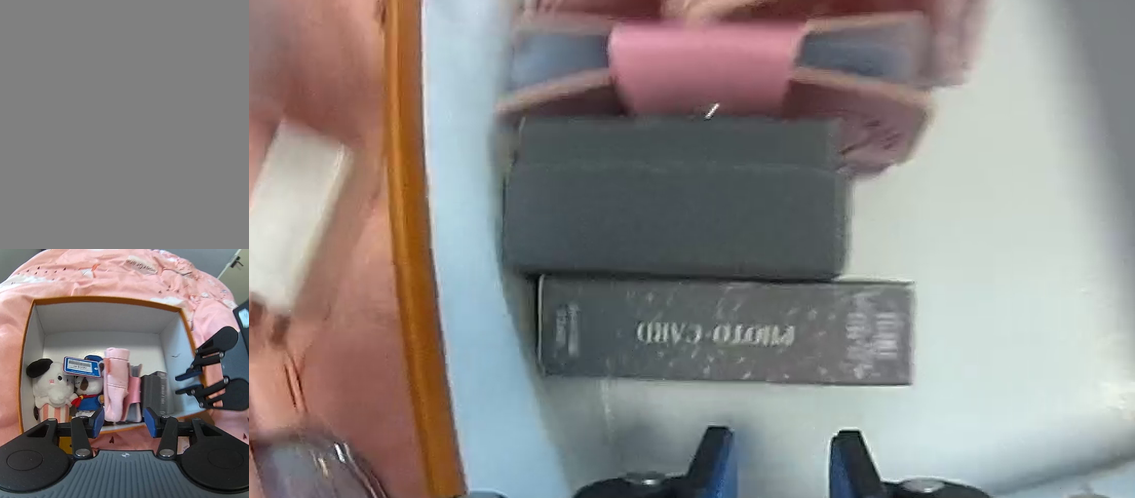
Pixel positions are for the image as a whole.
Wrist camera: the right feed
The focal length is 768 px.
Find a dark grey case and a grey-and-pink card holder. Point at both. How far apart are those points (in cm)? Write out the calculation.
Dark grey case: pixel (675, 202), depth ≈ 18.0 cm
Grey-and-pink card holder: pixel (696, 69), depth ≈ 17.4 cm
Difference in the image plane ≈ 3.1 cm
Depth difference = 18.0 − 17.4 = 0.6 cm
Total distance = √(difference in the image plane² + depth difference²) = √(3.1² + 0.6²) = 3.2 cm
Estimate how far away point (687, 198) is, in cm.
18.1
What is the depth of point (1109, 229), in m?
0.282
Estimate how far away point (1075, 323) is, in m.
0.277
